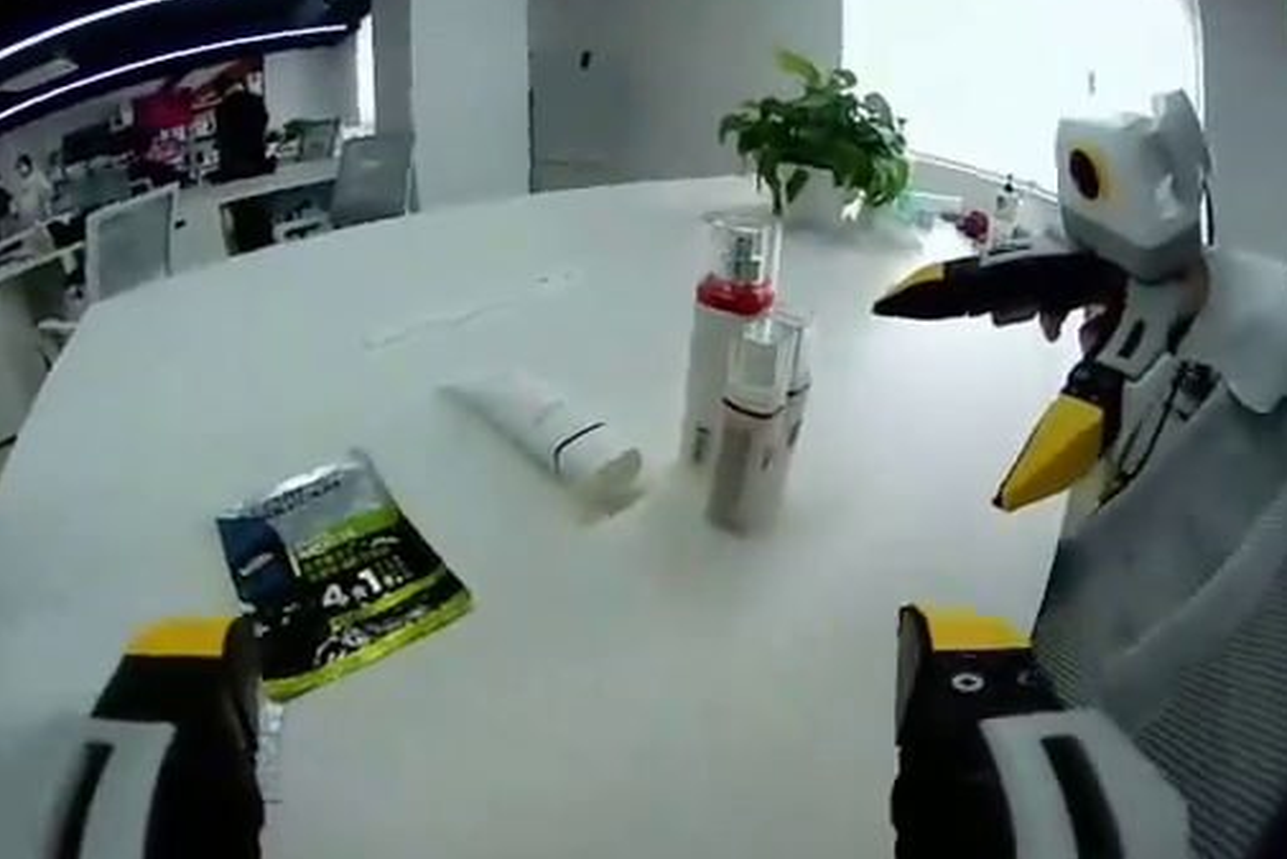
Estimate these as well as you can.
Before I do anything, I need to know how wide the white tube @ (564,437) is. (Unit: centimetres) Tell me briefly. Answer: About 4.2 cm across.
